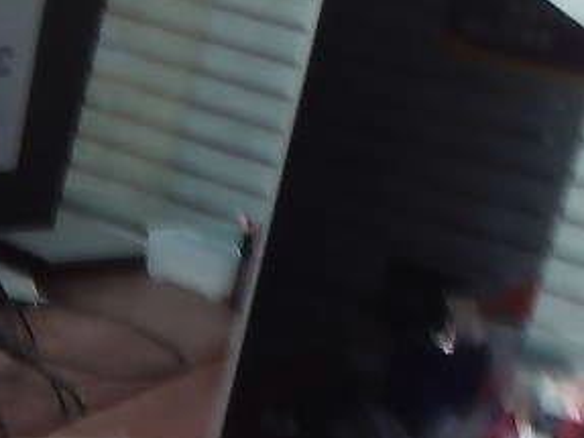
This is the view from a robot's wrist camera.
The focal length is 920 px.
Q: How much further from the camera does the surface at 184,98 appear to be than the surface at 90,432?
A: 72.4cm
Q: Which one is farther, camera-wise: the surface at 15,64 or the surface at 485,302?
A: the surface at 15,64
Q: At what distance from the camera does the surface at 88,255 appear?
A: 156.1cm
Q: So which is further, the surface at 412,145 or the surface at 94,223?
A: the surface at 94,223
Q: Kindly provide the distance between the surface at 15,64 and the surface at 90,432.
A: 40.0cm
